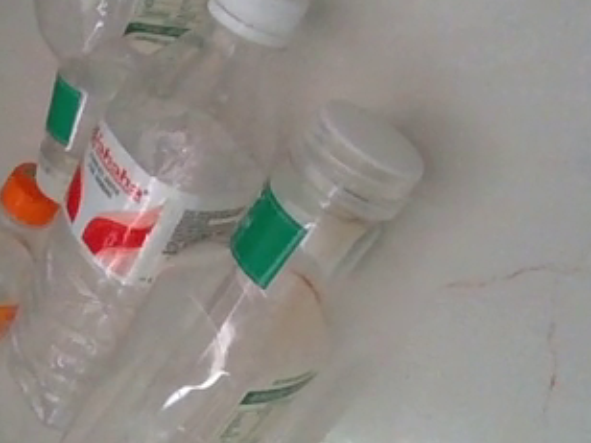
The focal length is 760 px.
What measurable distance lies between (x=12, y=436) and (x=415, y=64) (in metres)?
0.364

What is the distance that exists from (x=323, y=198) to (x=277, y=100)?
3.07 inches

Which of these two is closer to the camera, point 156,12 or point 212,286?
point 212,286

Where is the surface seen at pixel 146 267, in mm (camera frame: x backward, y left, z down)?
(-285, 57, 18)

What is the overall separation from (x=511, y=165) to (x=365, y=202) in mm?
46

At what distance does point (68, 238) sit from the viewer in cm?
29.8

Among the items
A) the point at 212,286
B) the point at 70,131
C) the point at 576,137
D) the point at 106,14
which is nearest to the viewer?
the point at 576,137

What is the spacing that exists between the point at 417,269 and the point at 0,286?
0.239m

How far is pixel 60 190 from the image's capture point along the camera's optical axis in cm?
33.1

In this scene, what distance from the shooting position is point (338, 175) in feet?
0.768

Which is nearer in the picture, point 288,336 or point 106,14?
point 288,336

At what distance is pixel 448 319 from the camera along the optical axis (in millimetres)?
261

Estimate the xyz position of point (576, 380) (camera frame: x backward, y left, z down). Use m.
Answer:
(-0.234, -0.083, 0.048)

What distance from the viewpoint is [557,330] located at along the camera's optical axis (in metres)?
0.237

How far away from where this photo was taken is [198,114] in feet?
0.901

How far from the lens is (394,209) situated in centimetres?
24.4

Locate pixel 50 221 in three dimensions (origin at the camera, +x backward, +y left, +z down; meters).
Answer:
(-0.384, 0.128, 0.000)

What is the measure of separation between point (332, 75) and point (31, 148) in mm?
222

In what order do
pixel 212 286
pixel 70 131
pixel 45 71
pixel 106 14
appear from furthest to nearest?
pixel 45 71
pixel 70 131
pixel 106 14
pixel 212 286

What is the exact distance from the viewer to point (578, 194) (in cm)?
23.0

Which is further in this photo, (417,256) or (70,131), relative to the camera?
(70,131)

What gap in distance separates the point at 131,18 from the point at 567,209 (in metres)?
0.168

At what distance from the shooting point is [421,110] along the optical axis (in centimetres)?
26.2
